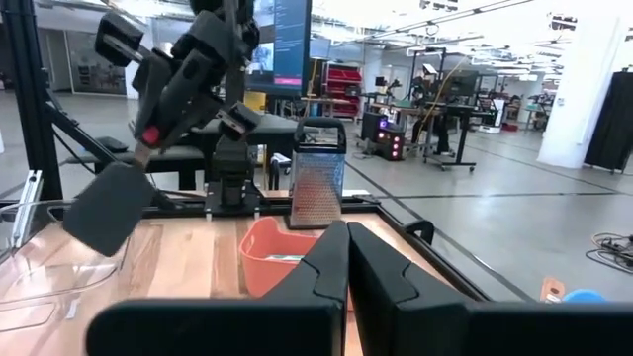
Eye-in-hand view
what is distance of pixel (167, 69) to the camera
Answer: About 1 ft.
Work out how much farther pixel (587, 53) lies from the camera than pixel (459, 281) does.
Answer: About 14 ft.
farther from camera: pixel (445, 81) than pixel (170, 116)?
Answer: Yes.
